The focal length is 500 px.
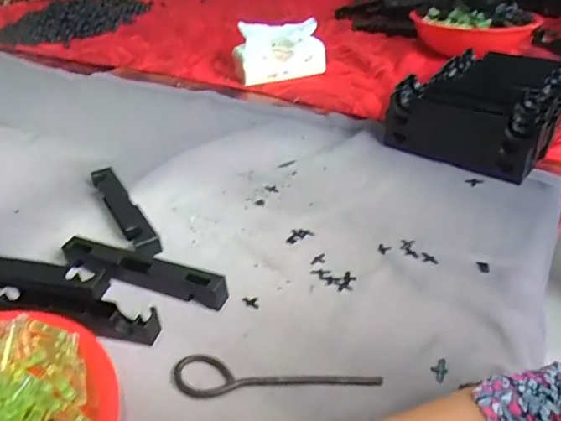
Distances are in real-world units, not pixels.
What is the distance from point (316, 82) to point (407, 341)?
24.77 inches

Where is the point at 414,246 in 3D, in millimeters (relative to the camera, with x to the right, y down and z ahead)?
(151, 40, 558)

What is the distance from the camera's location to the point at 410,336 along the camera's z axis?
451 mm

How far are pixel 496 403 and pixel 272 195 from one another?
1.292 feet

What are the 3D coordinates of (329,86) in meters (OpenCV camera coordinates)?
(0.092, -0.231, 0.927)

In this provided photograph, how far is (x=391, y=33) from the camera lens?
1170 mm

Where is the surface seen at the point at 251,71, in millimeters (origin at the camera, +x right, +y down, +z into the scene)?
(-57, -268, 960)

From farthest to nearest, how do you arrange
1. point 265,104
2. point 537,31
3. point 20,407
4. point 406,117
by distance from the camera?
point 537,31, point 265,104, point 406,117, point 20,407

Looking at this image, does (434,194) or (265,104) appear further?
(265,104)

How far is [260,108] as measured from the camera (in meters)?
0.88

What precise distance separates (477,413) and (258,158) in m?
0.50

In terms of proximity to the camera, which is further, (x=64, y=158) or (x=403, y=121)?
(x=64, y=158)

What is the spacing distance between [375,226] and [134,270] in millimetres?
279

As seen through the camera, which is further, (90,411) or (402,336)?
(402,336)

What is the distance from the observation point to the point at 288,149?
751 millimetres

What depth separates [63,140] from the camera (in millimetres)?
820

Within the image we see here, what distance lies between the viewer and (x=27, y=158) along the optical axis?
74.9cm

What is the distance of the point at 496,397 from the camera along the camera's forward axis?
318 mm

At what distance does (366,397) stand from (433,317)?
105mm

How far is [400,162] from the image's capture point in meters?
0.71

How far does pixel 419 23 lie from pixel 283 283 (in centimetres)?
70.3

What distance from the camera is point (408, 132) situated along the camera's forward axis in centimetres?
68.6

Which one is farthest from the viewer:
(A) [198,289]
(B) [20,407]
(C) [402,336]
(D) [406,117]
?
(D) [406,117]
